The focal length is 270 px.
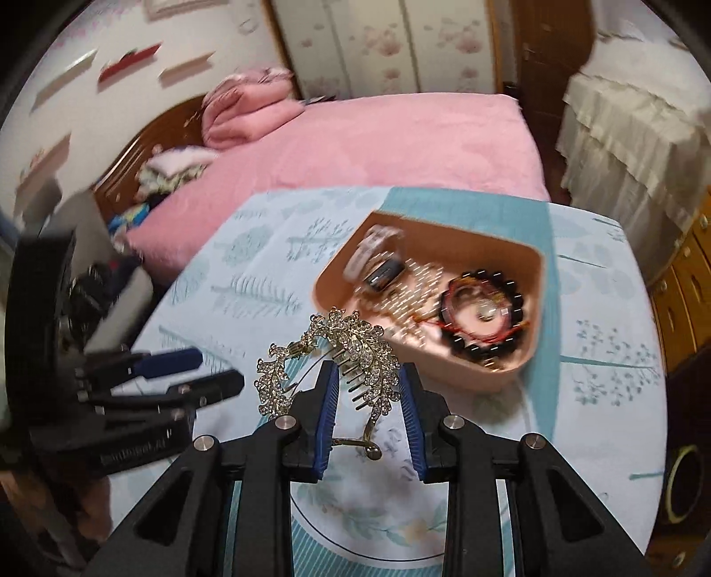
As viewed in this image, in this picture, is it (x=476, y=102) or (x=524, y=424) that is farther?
(x=476, y=102)

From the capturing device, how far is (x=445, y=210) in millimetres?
327

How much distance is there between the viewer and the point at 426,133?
2.708 ft

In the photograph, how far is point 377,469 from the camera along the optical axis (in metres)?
0.170

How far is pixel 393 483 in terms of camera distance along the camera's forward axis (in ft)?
0.530

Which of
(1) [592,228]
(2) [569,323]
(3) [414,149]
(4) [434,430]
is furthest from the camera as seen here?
(3) [414,149]

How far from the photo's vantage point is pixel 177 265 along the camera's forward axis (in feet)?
2.473

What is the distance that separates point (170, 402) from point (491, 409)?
0.207 metres

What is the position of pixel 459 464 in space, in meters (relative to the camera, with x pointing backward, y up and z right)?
(-0.061, -0.043, 0.025)

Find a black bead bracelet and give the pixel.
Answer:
[485, 311]

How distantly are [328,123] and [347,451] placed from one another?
148.4 centimetres

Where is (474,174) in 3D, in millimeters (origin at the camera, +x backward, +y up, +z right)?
(-594, 330, 272)

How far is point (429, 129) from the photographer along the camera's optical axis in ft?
2.807

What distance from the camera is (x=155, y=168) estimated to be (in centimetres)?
111.8

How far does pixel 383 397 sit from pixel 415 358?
0.064m

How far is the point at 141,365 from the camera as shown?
0.140 m

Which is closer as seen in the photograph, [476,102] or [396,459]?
[396,459]

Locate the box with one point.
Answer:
(531, 311)

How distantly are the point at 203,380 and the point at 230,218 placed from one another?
414 mm

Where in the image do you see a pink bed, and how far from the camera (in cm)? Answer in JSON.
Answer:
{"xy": [378, 142], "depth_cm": 84.1}
